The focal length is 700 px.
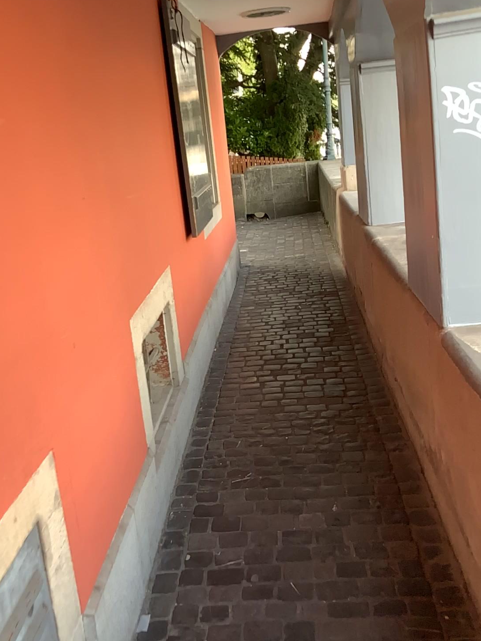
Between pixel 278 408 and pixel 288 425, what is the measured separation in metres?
0.20

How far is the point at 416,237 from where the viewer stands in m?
2.35

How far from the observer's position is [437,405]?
7.67ft

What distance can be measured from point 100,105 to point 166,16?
158 cm

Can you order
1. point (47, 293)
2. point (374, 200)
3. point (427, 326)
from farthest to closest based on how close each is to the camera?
point (374, 200)
point (427, 326)
point (47, 293)

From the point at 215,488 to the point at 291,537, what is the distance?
0.48 m

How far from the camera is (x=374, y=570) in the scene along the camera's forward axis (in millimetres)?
2269

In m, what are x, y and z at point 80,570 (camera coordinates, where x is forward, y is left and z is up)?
(1.75, 0.39, -0.61)

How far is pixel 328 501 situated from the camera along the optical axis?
268 centimetres

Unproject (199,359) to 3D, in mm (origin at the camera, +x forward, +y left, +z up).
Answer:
(4331, 253, -239)

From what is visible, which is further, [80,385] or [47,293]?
[80,385]

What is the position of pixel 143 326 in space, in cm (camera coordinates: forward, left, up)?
(273, 38, -2)

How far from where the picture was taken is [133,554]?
2.19m

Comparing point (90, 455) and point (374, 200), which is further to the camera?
point (374, 200)

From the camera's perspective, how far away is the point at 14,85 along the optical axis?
155 centimetres

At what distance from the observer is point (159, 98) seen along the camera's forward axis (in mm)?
3368

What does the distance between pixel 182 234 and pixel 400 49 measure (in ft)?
5.98

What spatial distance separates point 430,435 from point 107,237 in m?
1.30

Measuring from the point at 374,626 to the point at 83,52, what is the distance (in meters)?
1.91

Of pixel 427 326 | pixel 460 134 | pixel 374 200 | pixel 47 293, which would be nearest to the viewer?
pixel 47 293

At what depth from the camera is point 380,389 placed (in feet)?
12.0

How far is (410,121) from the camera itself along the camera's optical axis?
2213 millimetres

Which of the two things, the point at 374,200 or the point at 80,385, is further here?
the point at 374,200
